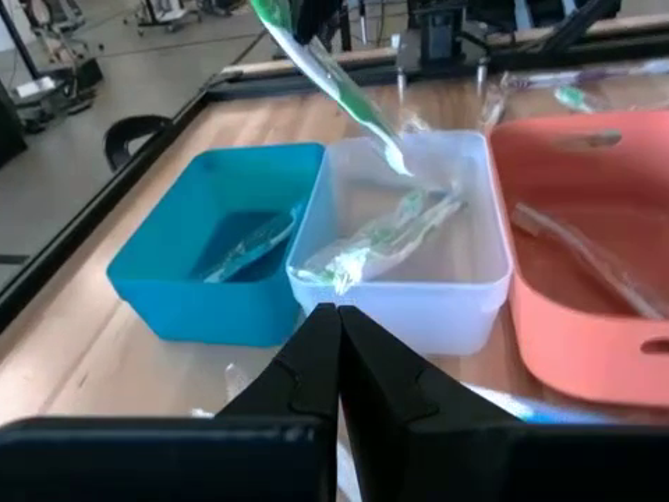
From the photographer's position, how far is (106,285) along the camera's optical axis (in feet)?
1.280

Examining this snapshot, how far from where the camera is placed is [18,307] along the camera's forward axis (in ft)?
1.221

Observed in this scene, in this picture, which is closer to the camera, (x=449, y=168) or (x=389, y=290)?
(x=389, y=290)

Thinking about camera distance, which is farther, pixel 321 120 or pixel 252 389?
pixel 321 120

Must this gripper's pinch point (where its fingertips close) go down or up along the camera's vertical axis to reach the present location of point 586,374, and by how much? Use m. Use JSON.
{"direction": "down", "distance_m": 0.040}

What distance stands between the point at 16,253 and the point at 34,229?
0.189 meters

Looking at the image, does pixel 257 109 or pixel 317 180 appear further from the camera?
pixel 257 109

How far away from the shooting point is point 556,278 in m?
0.325

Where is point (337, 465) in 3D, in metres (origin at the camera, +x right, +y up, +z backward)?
(0.001, -0.110, -0.231)

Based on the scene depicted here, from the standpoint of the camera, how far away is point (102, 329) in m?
0.344

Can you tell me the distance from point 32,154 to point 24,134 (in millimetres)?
367

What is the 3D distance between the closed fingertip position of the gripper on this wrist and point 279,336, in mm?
201

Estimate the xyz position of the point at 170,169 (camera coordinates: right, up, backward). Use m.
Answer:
(-0.209, 0.104, -0.561)

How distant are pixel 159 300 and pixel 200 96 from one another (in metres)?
0.521

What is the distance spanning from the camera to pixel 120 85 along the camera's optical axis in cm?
366.4

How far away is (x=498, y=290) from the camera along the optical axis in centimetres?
23.9

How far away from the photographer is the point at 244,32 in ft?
13.239

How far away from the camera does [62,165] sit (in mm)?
2600

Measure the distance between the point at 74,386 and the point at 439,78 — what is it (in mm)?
597

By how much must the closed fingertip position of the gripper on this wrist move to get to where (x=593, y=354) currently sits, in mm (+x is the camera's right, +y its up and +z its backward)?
(118, -28, -107)

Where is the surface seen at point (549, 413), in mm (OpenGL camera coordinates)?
(111, -85, -243)

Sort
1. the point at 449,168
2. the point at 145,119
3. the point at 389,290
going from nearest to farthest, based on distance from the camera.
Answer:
1. the point at 389,290
2. the point at 449,168
3. the point at 145,119

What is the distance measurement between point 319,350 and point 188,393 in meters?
0.239

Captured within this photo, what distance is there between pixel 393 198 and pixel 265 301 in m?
0.188

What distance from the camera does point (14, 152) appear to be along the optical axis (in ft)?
9.137

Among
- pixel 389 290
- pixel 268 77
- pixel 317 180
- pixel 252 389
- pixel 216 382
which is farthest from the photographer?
pixel 268 77

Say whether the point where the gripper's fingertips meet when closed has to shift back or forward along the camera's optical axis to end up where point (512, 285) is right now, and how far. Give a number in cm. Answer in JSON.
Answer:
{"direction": "forward", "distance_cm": 13.4}
